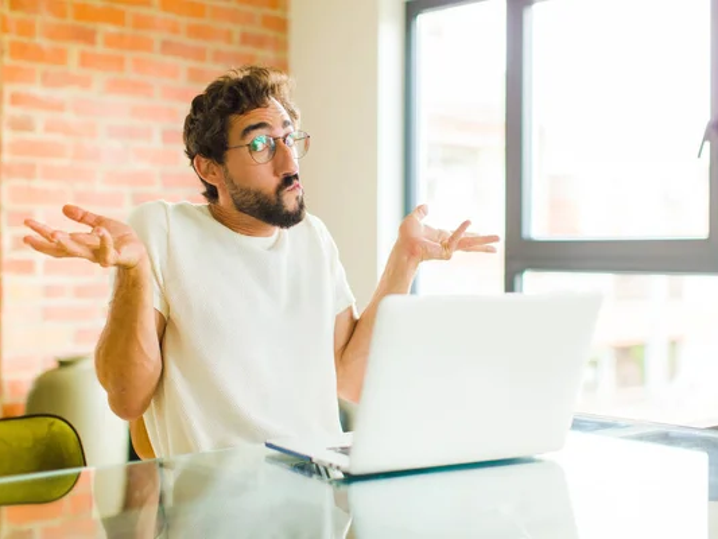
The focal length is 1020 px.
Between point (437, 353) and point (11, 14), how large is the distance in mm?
2567

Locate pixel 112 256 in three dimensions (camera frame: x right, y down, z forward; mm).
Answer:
(-395, -21, 1647)

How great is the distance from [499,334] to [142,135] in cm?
258

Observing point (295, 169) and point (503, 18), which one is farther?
point (503, 18)

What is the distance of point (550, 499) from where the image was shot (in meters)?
1.18

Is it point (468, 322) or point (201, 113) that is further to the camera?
point (201, 113)

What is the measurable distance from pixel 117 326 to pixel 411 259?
63 cm

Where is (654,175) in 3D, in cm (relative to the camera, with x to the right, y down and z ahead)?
(91, -29, 314)

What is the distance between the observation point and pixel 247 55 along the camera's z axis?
3.96m

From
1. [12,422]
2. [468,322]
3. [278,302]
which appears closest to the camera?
[468,322]

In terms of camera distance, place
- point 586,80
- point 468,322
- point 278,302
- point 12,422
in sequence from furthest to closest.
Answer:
1. point 586,80
2. point 278,302
3. point 12,422
4. point 468,322

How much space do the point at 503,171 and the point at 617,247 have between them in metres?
0.56

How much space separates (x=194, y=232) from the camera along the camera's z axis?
209 centimetres

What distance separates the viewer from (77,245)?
1.59 metres

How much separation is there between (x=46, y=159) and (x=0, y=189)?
0.61 feet

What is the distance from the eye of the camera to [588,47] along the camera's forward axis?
332 cm

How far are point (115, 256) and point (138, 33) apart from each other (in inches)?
86.8

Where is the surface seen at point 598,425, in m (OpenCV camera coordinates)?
(0.43, 0.28, 1.84)

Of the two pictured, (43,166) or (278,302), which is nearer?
(278,302)

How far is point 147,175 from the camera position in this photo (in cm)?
368

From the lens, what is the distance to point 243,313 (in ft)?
6.70

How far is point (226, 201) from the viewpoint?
219cm

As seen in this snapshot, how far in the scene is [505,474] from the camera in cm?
134
